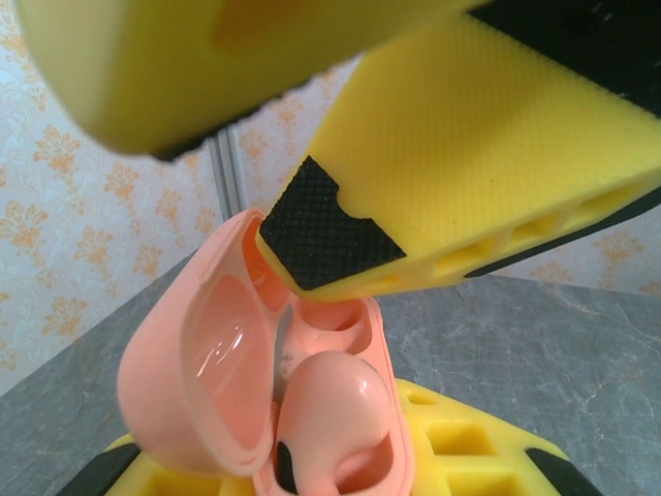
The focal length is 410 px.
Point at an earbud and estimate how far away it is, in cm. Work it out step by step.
Position in the image: (336, 412)
Endpoints: (280, 412), (381, 440)
Size in pixels = √((381 − 280)² + (440 − 412)²) = 105 px
True size ≈ 1.5 cm
Distance = focal length × true size / size in pixels = 410 × 1.5 / 105 = 5.9 cm
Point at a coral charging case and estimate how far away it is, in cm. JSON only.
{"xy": [212, 338], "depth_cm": 5.5}
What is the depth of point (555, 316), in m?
0.49
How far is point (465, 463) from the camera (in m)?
0.06
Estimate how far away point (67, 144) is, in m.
0.47
